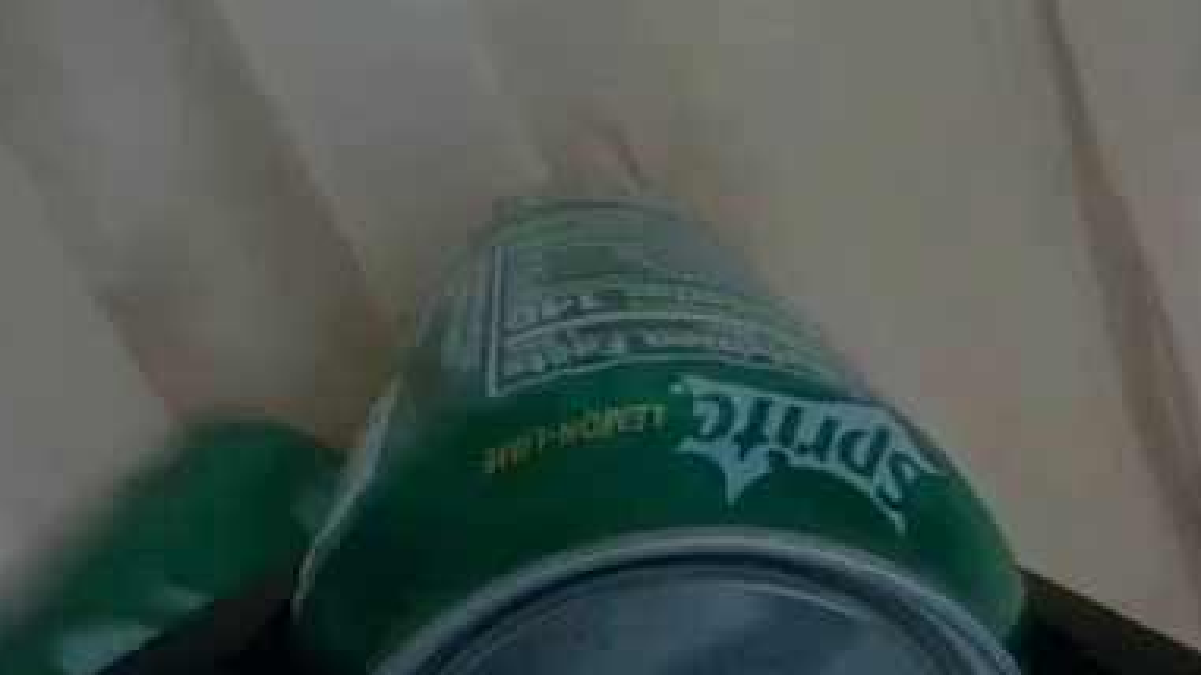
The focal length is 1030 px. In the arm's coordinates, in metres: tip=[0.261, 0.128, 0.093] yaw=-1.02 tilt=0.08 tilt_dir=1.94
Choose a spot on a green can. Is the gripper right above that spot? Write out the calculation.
Green can: pixel (676, 376)
Going straight down, the gripper lands at: (626, 591)
Error right in the image ≈ 0.003 m
Error up in the image ≈ 0.031 m
Image right, in the arm's axes = (cos(yaw), sin(yaw)) = (cos(-1.02), sin(-1.02)) = (0.523, -0.852)
Image up, in the arm's axes = (-sin(yaw), cos(yaw)) = (0.852, 0.523)
Move = error right × image right + error up × image up = 0.003 × (0.523, -0.852) + 0.031 × (0.852, 0.523) = (0.028, 0.014) m
New position = tip + move = (0.261, 0.128) + (0.028, 0.014) = (0.289, 0.142) m
Length of the move = √(0.028² + 0.014²) = 0.031 m
Lined up (within 0.02 m)? 0.031 ≥ 0.02, so no
